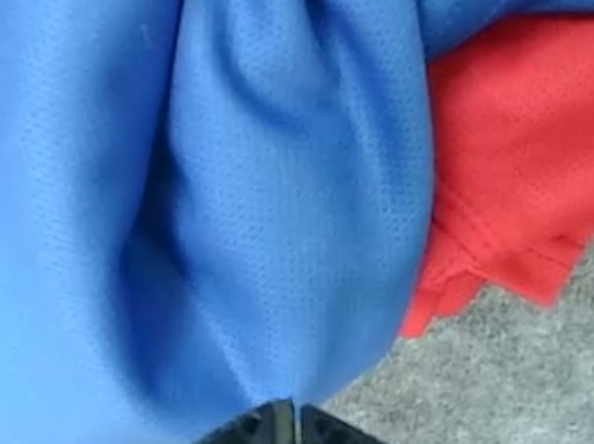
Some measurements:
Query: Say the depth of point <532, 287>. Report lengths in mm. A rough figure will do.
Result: 193
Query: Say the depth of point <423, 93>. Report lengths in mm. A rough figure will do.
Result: 139
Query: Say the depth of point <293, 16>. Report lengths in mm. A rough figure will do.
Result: 131
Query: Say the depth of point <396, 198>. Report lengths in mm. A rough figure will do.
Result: 144
